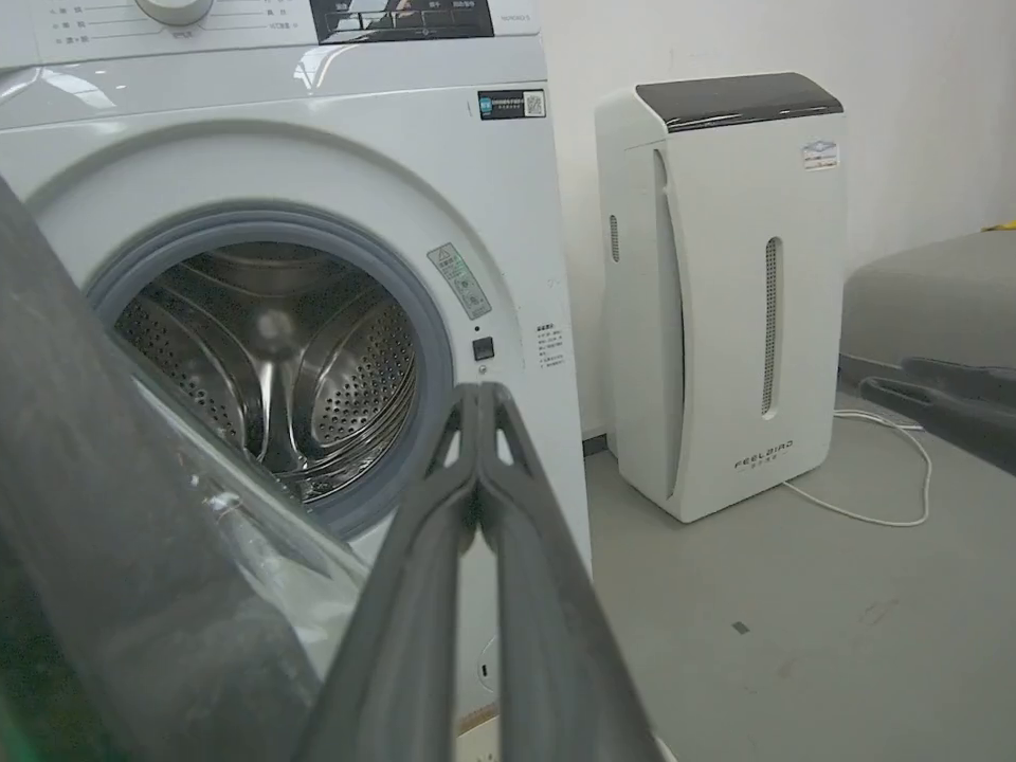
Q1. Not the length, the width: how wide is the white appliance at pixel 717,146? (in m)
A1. roughly 0.413 m

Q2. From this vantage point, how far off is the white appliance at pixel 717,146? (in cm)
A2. It's roughly 74.7 cm from the lens.

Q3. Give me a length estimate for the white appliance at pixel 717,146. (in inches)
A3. Somewhere around 28.9 in.

